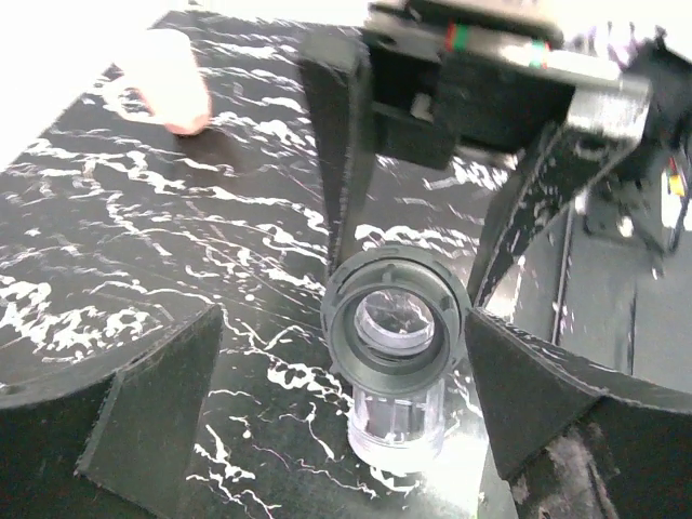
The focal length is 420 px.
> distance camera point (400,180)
~19.8 inches.
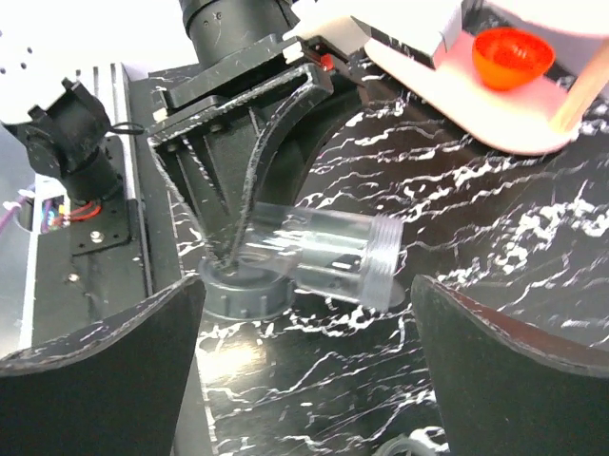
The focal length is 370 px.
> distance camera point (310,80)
~6.2 inches.
